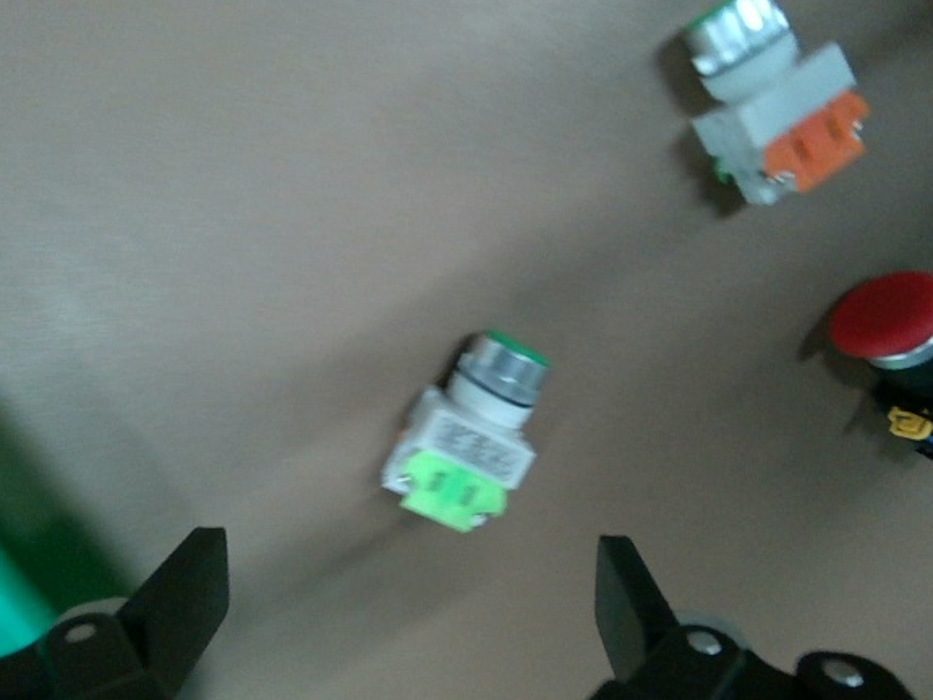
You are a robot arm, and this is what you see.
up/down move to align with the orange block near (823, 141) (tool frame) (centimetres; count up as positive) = 11.9
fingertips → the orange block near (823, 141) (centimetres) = 17.7
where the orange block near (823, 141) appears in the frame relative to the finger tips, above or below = above
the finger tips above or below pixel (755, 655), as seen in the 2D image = above
